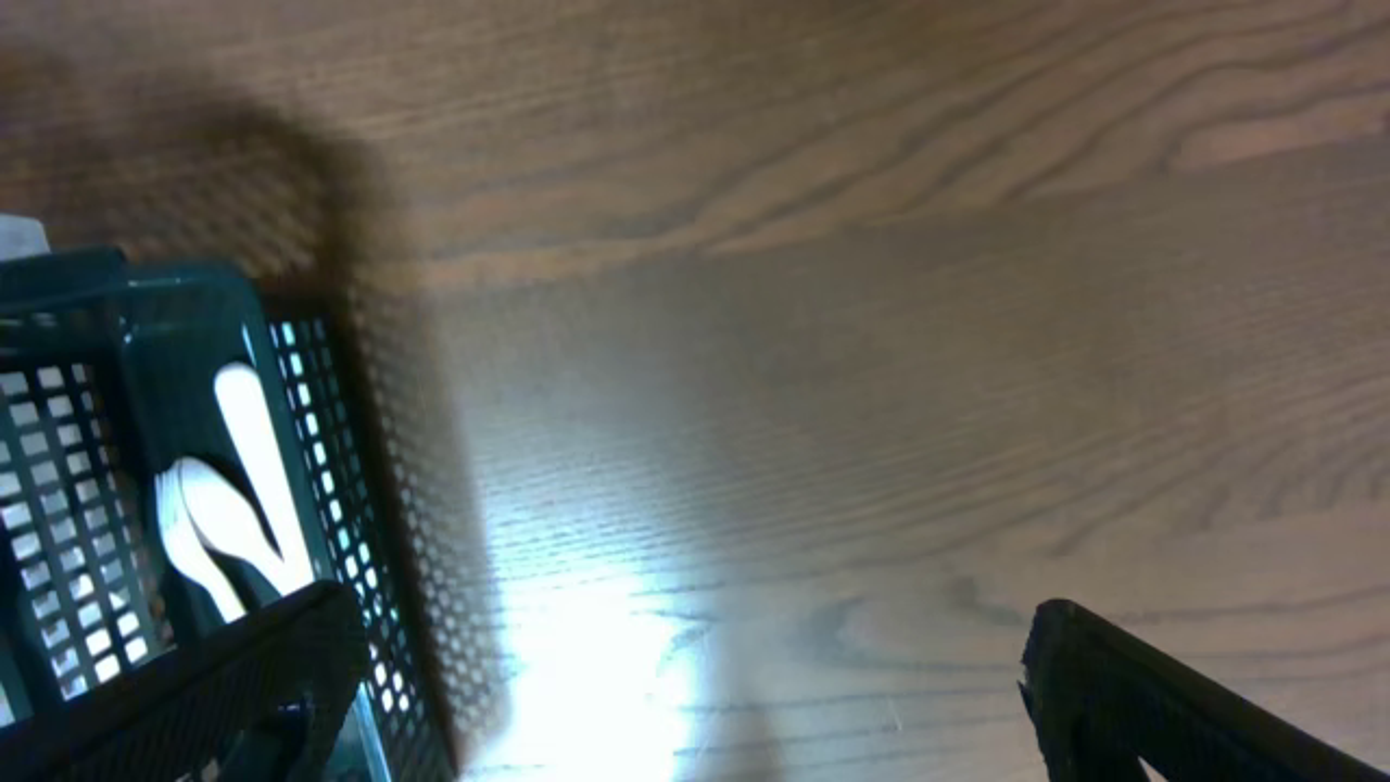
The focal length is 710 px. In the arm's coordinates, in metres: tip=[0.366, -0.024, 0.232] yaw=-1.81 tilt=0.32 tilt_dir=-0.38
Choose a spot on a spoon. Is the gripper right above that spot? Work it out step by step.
Spoon: at (220, 509)
Where the gripper would land: (667, 403)
Gap right in the picture: about -0.209 m
Gap up in the picture: about -0.049 m
Picture right, in the arm's axes = (cos(yaw), sin(yaw)) = (cos(-1.81), sin(-1.81)) = (-0.237, -0.972)
Picture up, in the arm's axes = (-sin(yaw), cos(yaw)) = (0.972, -0.237)
Move = gap right * picture right + gap up * picture up = -0.209 * (-0.237, -0.972) + (-0.049) * (0.972, -0.237) = (0.002, 0.215) m
Goal = tip + move = (0.366, -0.024) + (0.002, 0.215) = (0.368, 0.191) m
Distance to move = sqrt(0.002^2 + 0.215^2) = 0.215 m
Lined up (within 0.02 m)? 0.215 >= 0.02, so no
